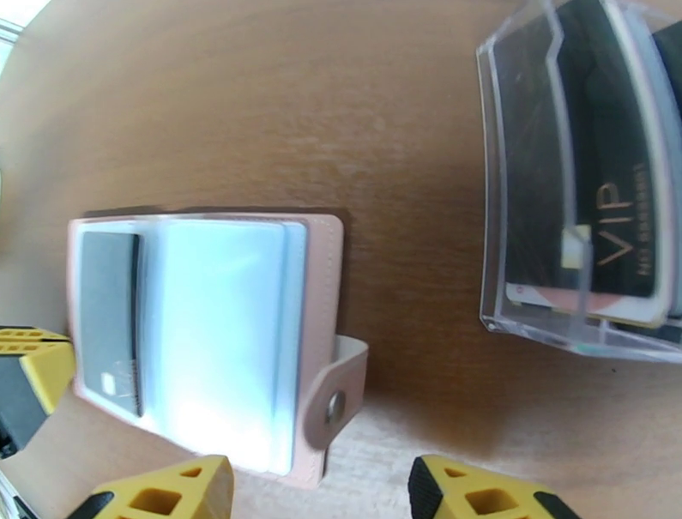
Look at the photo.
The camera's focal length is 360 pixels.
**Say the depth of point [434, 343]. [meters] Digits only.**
0.117

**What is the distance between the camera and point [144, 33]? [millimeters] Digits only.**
162

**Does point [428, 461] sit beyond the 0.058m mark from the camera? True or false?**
True

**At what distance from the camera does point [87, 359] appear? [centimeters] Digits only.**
14.6

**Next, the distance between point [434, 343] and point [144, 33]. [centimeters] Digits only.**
23.4

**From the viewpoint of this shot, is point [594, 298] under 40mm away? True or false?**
False

